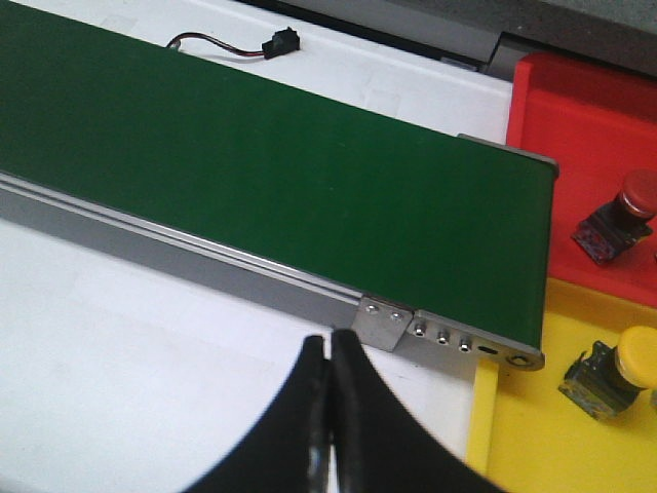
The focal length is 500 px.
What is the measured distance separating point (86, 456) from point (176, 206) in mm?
161

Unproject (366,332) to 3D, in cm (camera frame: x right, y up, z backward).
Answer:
(2.9, -6.7, -34.7)

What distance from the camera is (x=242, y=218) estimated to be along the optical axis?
330mm

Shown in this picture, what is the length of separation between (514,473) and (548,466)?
2.4 cm

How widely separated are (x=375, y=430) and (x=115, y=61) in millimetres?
394

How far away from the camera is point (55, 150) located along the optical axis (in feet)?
1.122

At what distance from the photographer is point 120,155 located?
0.346m

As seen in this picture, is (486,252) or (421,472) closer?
(421,472)

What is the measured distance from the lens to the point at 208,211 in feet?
1.083

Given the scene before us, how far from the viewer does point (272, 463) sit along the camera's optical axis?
6.6 centimetres

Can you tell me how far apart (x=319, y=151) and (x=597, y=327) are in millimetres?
247

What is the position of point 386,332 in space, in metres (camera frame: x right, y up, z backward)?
(0.041, -0.065, -0.336)

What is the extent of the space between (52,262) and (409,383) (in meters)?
0.273

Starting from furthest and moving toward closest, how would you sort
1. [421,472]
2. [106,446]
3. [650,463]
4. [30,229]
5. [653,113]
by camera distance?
[653,113], [30,229], [650,463], [106,446], [421,472]

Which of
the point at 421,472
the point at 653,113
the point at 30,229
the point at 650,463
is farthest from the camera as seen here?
the point at 653,113

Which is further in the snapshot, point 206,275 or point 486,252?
point 206,275

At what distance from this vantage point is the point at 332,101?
39.0 centimetres

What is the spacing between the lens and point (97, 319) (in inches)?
14.01

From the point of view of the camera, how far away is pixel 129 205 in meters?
0.326

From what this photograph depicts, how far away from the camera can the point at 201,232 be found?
321mm

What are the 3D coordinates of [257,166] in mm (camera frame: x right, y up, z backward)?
(-47, 47, -353)

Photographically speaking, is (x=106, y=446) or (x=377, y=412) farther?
(x=106, y=446)

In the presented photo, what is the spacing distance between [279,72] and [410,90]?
0.427 feet
